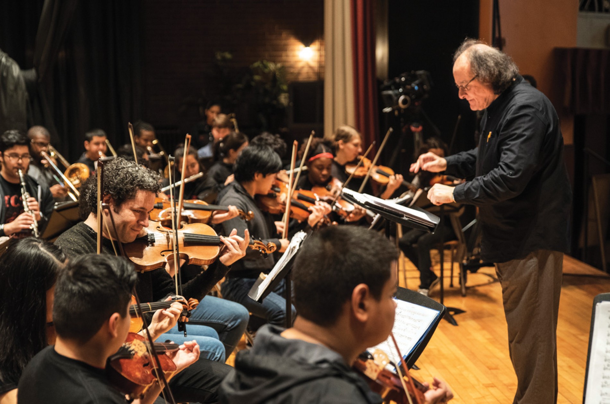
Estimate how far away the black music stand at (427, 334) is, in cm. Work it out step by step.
Edge pixels: (399, 286), (411, 367)
Real size ≈ 26.9 cm
Size in pixels = √((411 − 399)² + (367 − 286)²) = 82 px
Focal length ≈ 570 px
Distance = focal length × real size ÷ size in pixels = 570 × 26.9 ÷ 82 = 187.0 cm
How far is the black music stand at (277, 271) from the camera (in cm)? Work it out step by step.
Edge pixels: (310, 230), (252, 299)
Real size ≈ 33.1 cm
Size in pixels = √((310 − 252)² + (299 − 230)²) = 90 px
Distance = focal length × real size ÷ size in pixels = 570 × 33.1 ÷ 90 = 209.6 cm
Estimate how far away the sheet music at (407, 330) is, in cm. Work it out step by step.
Edge pixels: (418, 305), (390, 359)
Real size ≈ 20.2 cm
Size in pixels = √((418 − 390)² + (359 − 305)²) = 61 px
Distance = focal length × real size ÷ size in pixels = 570 × 20.2 ÷ 61 = 188.8 cm
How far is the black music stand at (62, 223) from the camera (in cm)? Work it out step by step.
Edge pixels: (73, 201), (53, 241)
Real size ≈ 22.6 cm
Size in pixels = √((73 − 53)² + (241 − 201)²) = 45 px
Distance = focal length × real size ÷ size in pixels = 570 × 22.6 ÷ 45 = 286.3 cm
